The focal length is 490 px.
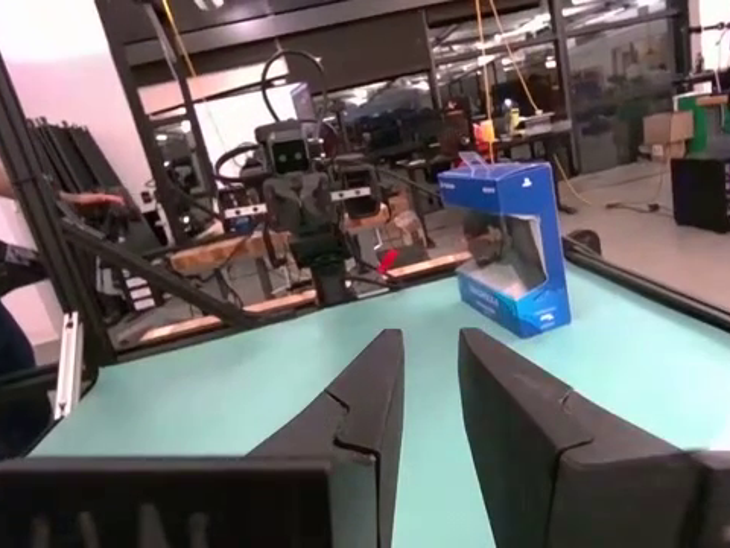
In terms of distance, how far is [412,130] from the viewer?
373.1cm

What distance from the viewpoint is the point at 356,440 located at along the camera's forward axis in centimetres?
6.2

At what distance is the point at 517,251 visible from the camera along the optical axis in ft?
1.816

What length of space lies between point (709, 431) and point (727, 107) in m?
3.575

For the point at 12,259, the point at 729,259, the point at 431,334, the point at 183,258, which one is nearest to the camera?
the point at 431,334

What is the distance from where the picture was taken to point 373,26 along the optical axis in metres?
4.323

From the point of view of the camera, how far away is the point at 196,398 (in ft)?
1.939

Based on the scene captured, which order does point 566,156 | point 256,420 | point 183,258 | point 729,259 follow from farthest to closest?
point 566,156, point 729,259, point 183,258, point 256,420

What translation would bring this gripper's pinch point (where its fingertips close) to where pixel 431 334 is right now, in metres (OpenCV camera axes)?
(0.064, 0.055, 0.491)

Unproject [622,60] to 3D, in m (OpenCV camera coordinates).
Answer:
(2.505, -2.075, 4.623)

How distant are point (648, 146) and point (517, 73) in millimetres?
1567

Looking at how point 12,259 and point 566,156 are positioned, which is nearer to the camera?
point 12,259

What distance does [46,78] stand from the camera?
132.80 inches

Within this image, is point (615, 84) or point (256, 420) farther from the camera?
point (615, 84)

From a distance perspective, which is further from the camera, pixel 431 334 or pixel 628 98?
pixel 628 98

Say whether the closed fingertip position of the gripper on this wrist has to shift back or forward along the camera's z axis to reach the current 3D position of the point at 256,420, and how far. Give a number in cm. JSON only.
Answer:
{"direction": "forward", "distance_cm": 39.9}

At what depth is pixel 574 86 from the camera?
4.643m

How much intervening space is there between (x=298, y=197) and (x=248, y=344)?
266 mm

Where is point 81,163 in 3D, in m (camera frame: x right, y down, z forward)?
(-1.900, -0.742, 3.416)

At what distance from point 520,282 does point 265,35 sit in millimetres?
4314

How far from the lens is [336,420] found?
0.067 meters

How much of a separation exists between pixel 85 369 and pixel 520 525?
782 millimetres

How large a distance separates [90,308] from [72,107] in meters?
3.344

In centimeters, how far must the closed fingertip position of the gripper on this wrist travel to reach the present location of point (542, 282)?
45.3

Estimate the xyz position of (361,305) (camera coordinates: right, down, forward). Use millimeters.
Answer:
(-4, 47, 755)

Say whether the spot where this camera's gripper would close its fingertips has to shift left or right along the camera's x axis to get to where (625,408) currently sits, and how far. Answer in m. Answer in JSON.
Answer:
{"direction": "right", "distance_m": 0.190}

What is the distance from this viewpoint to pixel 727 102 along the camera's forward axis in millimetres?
2888
